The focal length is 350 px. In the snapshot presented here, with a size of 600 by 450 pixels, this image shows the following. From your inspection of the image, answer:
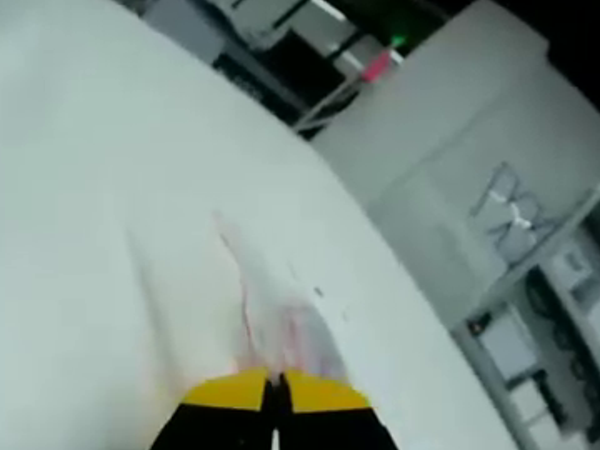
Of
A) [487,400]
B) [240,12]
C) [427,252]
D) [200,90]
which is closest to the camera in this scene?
[200,90]

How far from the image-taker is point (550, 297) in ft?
6.455

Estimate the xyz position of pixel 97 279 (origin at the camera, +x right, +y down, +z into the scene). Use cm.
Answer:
(-7.9, 2.2, 12.2)

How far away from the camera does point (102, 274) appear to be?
0.125 m

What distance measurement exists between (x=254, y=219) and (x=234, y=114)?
0.257m

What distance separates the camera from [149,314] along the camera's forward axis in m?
0.134

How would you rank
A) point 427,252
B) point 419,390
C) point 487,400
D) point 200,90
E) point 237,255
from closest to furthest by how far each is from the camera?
point 237,255, point 419,390, point 200,90, point 487,400, point 427,252

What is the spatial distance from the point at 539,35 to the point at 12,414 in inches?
127.90

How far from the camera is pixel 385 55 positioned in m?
2.365

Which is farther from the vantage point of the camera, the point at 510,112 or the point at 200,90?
the point at 510,112

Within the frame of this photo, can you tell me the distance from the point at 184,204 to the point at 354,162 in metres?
2.463

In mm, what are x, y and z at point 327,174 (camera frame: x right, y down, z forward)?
(67, -122, 848)

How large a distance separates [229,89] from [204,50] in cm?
152.6

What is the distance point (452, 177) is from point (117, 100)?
255.6 centimetres

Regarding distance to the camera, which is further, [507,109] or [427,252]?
[507,109]

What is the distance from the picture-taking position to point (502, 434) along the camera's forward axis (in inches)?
23.71

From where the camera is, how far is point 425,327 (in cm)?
59.7

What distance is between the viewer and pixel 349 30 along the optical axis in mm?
3480

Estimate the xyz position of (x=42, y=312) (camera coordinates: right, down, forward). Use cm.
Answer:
(-8.3, 3.0, 9.1)

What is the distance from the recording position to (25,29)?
169 millimetres

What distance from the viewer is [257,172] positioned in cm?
38.4

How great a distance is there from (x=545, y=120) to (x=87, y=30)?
9.507 feet

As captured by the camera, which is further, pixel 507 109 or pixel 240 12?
pixel 240 12
